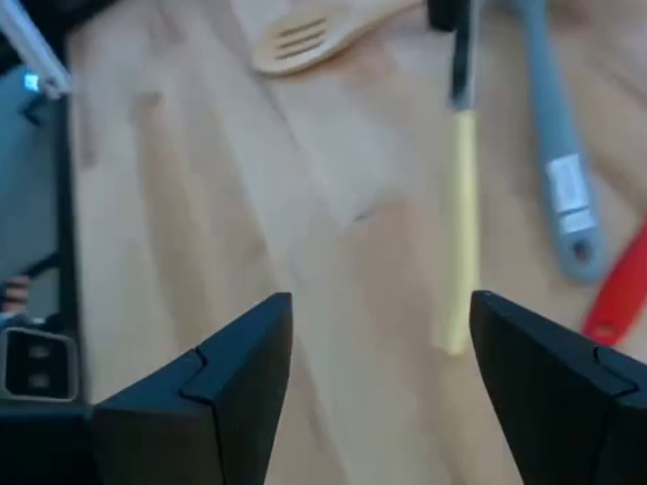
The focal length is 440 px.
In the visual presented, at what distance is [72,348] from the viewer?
11.05 inches

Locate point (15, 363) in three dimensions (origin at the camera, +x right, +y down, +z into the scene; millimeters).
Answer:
(-168, 66, 248)

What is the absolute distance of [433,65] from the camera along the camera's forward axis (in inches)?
11.33

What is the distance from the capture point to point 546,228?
0.213m

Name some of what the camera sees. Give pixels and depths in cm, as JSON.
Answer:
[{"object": "pale yellow handle", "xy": [461, 243], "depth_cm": 22.3}]

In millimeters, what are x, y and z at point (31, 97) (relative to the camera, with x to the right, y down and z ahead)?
(-310, -154, 480)

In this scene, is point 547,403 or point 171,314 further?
point 171,314

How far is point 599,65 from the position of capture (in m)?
0.241

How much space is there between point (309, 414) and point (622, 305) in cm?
15.3

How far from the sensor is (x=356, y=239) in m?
0.253

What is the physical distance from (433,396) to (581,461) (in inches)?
5.56

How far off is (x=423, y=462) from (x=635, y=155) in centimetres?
18.3

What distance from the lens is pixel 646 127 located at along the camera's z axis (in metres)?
0.215

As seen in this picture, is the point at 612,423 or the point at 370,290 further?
the point at 370,290

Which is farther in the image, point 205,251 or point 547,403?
point 205,251

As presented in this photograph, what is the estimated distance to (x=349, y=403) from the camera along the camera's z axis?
0.214 meters

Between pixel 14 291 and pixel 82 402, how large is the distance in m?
0.133

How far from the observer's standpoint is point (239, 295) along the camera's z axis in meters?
0.267
